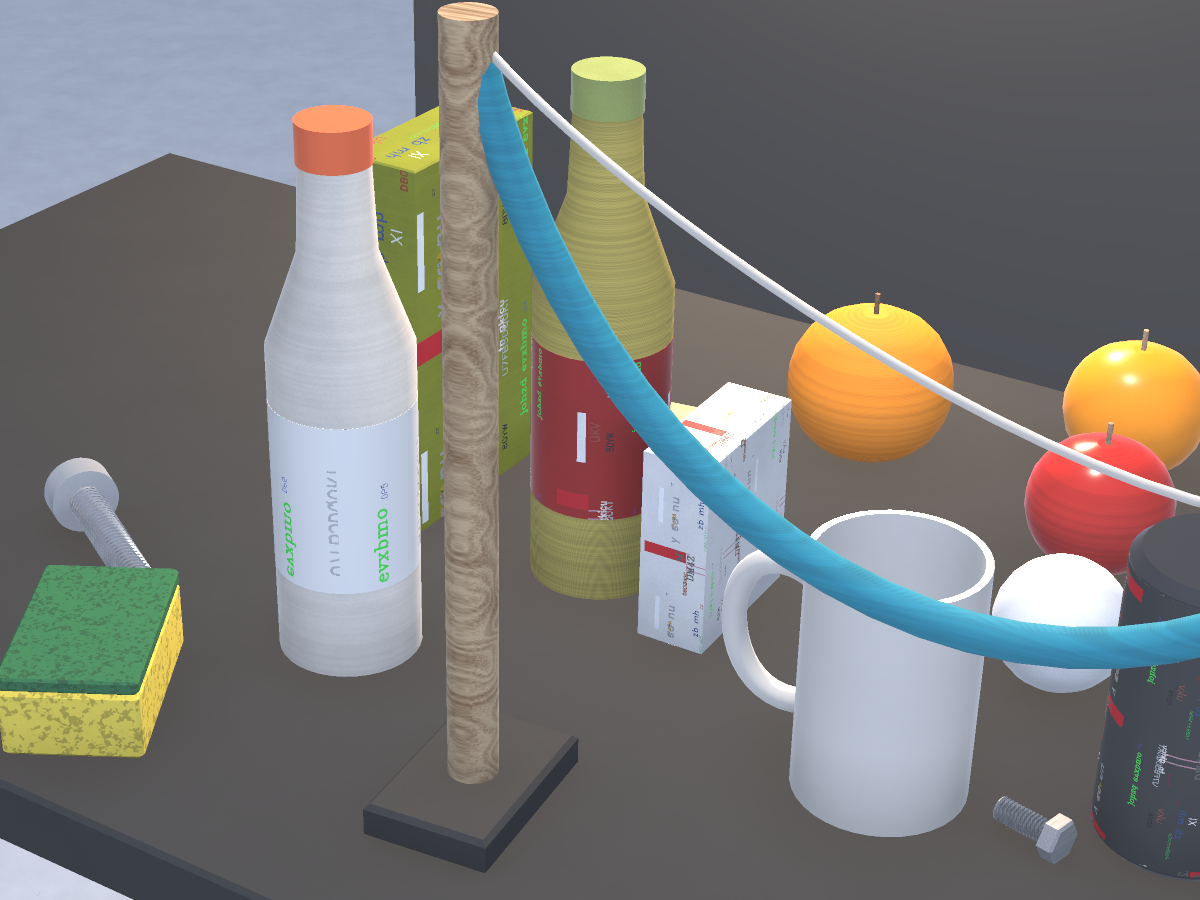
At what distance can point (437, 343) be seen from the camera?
1025 mm

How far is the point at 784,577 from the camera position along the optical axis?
1.029 metres

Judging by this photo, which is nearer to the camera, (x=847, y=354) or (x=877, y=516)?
(x=877, y=516)

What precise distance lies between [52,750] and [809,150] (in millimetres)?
806

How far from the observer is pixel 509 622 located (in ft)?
3.254

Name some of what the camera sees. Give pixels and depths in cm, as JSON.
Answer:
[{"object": "sponge", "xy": [91, 661], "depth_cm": 89.5}]

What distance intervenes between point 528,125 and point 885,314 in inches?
7.70

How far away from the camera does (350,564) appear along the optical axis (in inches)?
36.52

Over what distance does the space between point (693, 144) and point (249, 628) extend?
710 mm

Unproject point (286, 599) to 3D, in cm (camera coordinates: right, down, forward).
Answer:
(-12.8, 6.1, 94.9)

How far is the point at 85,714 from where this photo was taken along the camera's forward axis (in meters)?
0.889

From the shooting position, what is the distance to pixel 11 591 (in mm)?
1006

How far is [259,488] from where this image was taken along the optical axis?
1090mm

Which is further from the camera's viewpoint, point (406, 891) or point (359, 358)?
point (359, 358)

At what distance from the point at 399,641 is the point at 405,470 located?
0.257 feet

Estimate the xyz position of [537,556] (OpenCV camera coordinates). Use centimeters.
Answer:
(-2.7, 4.7, 101.8)

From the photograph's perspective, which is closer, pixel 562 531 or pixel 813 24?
pixel 562 531

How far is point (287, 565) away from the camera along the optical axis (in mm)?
939
